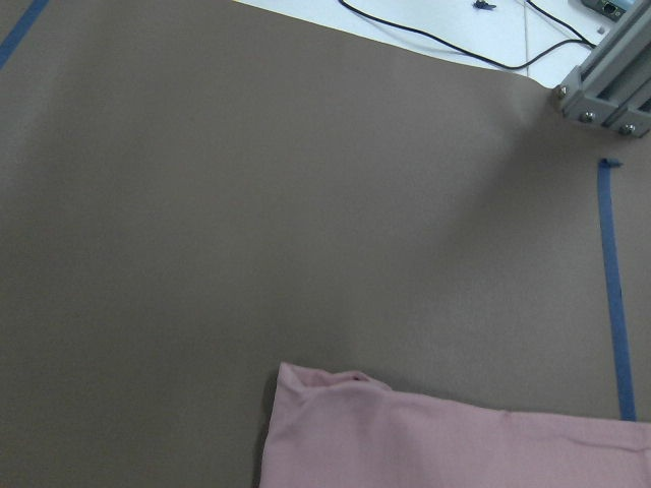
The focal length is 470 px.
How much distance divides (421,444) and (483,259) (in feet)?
0.38

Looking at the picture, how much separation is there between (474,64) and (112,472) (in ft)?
1.66

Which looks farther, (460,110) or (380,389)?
(460,110)

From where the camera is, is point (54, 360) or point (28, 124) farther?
point (28, 124)

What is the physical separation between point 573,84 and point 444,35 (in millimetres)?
238

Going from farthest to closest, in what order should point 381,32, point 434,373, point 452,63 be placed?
point 381,32, point 452,63, point 434,373

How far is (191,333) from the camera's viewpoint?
234 millimetres

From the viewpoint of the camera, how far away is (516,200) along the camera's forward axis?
1.013 feet

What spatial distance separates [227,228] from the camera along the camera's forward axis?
26.3 centimetres

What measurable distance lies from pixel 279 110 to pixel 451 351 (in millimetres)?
182

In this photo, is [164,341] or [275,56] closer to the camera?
[164,341]

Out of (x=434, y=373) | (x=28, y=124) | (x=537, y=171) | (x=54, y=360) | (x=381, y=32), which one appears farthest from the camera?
(x=381, y=32)

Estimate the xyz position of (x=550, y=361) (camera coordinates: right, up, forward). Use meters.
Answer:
(0.125, -0.064, 0.262)

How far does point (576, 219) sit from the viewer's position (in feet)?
1.02

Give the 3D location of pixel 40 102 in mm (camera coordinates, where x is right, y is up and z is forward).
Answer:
(-168, 85, 276)

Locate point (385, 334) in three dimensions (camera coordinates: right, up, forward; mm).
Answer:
(31, -47, 252)

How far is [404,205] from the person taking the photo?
0.29 m

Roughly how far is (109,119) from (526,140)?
0.28 meters

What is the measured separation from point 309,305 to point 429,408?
80 millimetres

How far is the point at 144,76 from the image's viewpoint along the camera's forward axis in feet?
0.98

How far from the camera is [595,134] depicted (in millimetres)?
350

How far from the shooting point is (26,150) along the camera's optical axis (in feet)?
0.86

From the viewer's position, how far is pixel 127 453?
20.6cm
